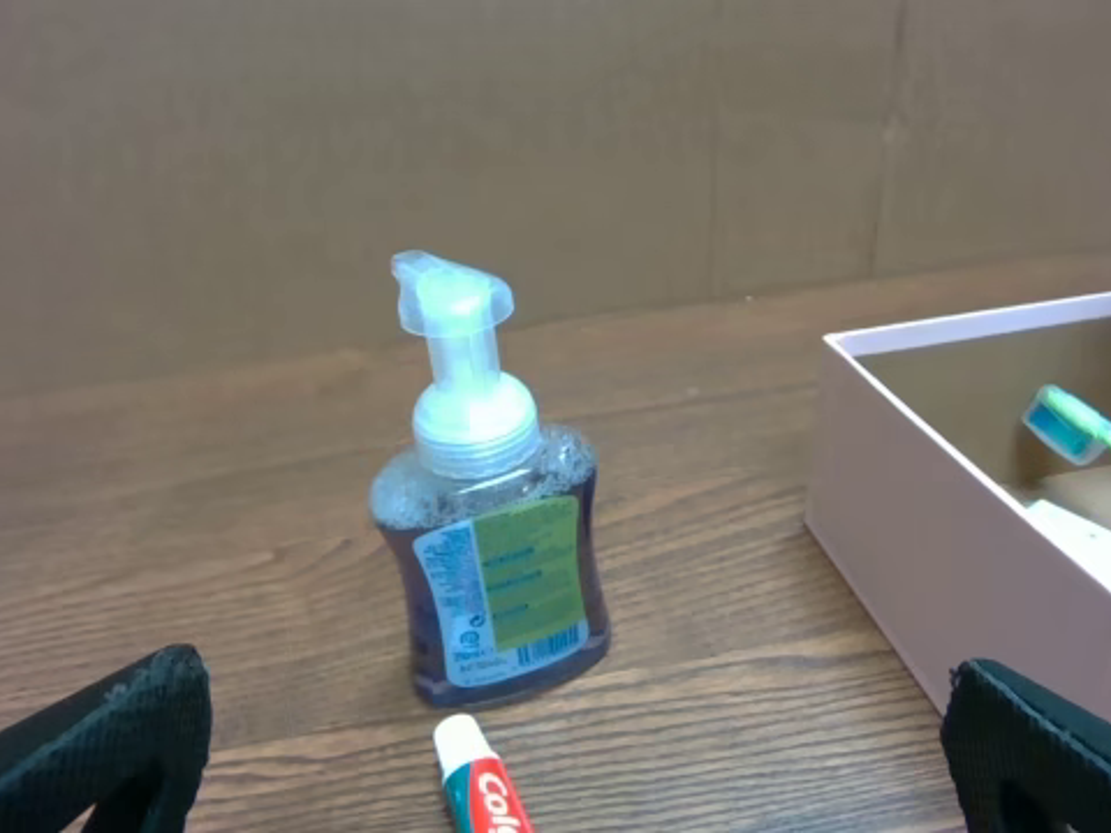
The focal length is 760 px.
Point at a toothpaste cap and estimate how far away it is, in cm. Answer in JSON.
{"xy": [459, 741], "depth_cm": 26.3}
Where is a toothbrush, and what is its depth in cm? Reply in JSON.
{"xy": [1068, 424], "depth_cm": 35.0}
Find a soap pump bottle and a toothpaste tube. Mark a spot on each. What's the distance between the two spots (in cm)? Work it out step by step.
Soap pump bottle: at (480, 496), depth ≈ 25.2 cm
Toothpaste tube: at (480, 790), depth ≈ 24.4 cm
Difference across the image ≈ 9.5 cm
Depth difference = 25.2 − 24.4 = 0.8 cm
Distance = √(difference across the image² + depth difference²) = √(9.5² + 0.8²) = 9.5 cm
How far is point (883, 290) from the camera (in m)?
0.64
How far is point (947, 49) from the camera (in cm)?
57.3
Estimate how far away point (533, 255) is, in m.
0.60
